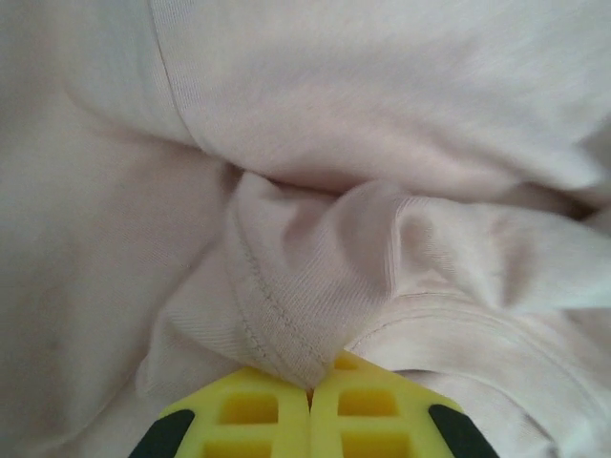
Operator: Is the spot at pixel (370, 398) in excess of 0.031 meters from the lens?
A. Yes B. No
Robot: A
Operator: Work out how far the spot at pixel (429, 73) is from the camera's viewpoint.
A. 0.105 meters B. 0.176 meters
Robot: A
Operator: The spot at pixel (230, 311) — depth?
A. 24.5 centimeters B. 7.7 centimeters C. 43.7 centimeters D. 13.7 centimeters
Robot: B
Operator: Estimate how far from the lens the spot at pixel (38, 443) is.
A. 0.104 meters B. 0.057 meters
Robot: A
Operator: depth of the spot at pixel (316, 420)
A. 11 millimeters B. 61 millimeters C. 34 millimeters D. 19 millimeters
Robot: B
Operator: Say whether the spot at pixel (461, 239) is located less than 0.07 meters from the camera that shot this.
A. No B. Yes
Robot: A
